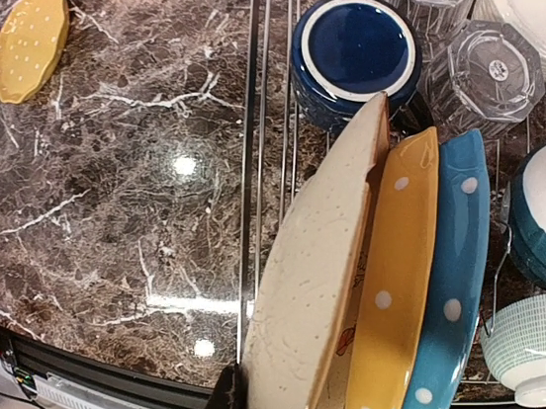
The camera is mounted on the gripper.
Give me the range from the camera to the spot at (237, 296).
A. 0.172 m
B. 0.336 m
B.
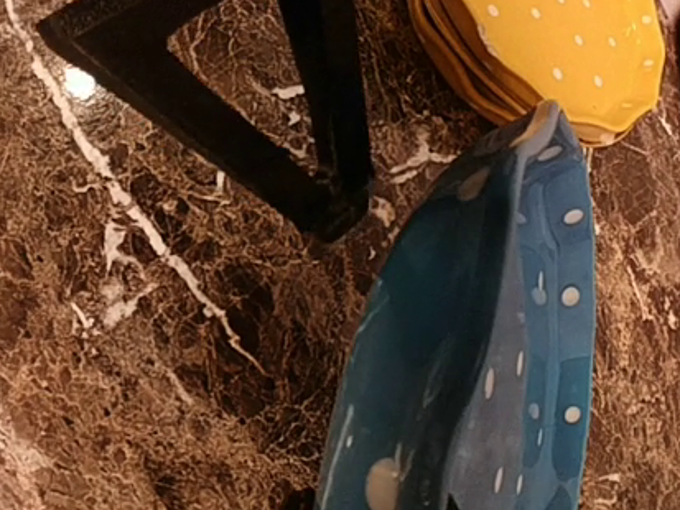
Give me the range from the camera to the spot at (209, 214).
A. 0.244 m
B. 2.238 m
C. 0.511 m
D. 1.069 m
A.
